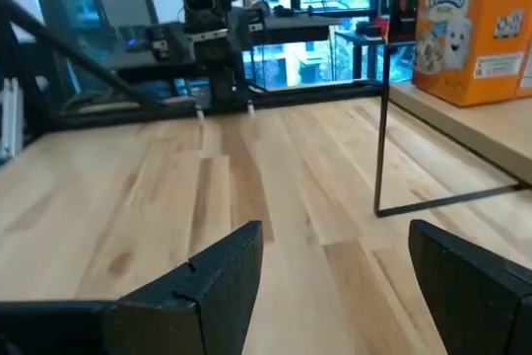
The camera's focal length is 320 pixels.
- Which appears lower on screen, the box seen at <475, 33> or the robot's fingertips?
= the robot's fingertips
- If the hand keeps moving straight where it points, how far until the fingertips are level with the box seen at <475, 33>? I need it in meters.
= 0.121
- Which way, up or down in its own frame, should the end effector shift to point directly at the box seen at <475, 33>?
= up
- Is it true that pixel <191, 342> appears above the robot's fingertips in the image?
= no
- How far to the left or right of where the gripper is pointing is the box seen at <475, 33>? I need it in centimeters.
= right by 9.2
